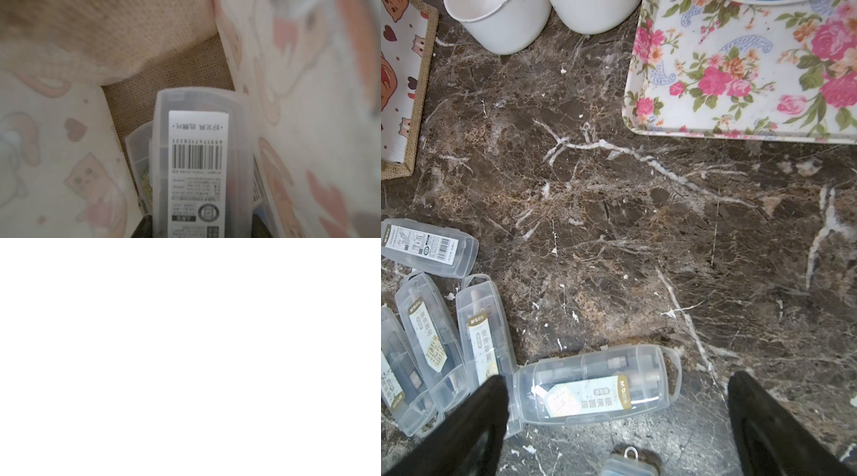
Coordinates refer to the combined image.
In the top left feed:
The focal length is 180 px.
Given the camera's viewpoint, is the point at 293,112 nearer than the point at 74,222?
Yes

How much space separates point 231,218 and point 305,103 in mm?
46

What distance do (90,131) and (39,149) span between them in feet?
0.12

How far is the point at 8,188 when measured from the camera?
91 mm

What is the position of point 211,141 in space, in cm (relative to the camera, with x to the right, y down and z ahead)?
(0.8, 0.8, 6.5)

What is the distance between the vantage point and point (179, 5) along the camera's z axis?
0.247ft

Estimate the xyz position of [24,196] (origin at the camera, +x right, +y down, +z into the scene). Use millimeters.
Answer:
(-82, 36, 95)

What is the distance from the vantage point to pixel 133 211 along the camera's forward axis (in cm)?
14.3

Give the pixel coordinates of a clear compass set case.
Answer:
(198,156)

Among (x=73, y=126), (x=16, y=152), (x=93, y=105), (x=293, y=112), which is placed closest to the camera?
(x=293, y=112)

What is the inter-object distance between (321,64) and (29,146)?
13.2 cm

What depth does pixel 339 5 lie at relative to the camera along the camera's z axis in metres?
0.03

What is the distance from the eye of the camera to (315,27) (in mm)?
38

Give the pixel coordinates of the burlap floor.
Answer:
(166, 70)

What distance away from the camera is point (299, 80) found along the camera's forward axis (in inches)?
1.80

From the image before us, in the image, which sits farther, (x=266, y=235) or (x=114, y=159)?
(x=114, y=159)

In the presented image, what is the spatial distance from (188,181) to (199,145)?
0.042ft

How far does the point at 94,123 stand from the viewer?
0.14 metres

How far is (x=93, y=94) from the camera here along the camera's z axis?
150 mm
